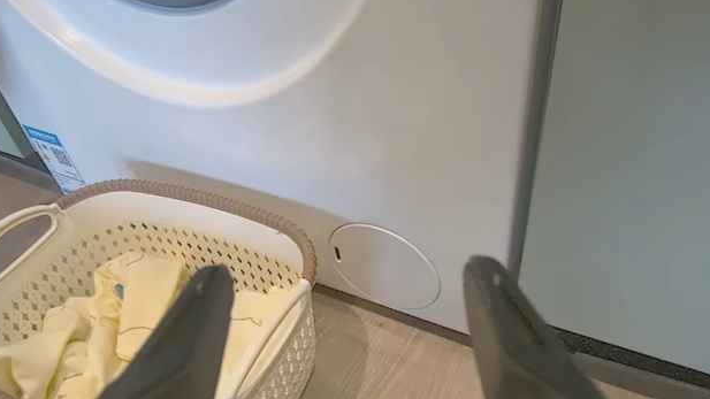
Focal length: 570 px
closer: the basket near (191, 198) or the spot at pixel (465, 51) - The spot at pixel (465, 51).
the spot at pixel (251, 359) camera distance - 37.4 cm.
farthest of the spot at pixel (238, 54) and the spot at pixel (435, 388) - The spot at pixel (435, 388).
measured depth of the spot at pixel (662, 327) - 41.0 cm.
depth at the spot at pixel (644, 297) - 40.0 cm.
est. distance the spot at pixel (435, 388) to the spot at pixel (238, 54) - 34.4 cm.
